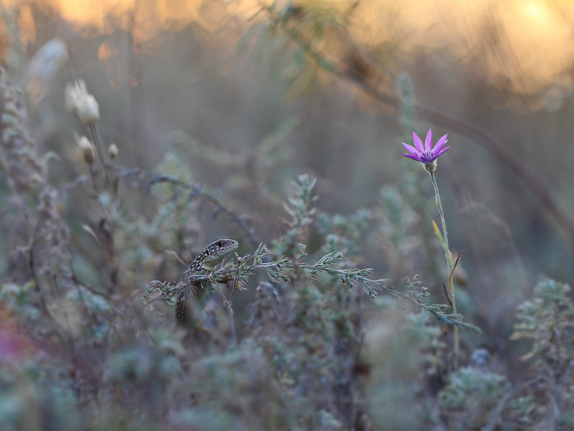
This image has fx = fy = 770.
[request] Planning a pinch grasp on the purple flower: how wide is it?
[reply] The breadth of the purple flower is about 2.6 cm.
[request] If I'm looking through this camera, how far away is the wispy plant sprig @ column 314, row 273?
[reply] From the lens, the wispy plant sprig @ column 314, row 273 is about 42.2 cm away.
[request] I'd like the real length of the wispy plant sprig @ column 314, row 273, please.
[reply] Taking its longest dimension, the wispy plant sprig @ column 314, row 273 measures about 17.1 cm.
